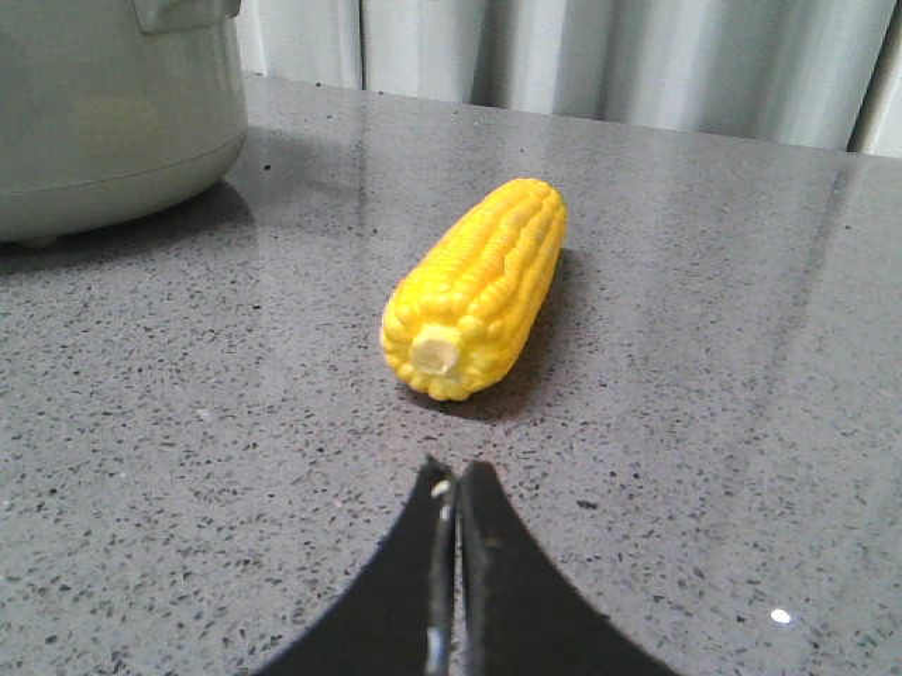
What is the depth gap between the gripper fingertips and the corn, along the approach direction only? Reply in plain English.
0.108 m.

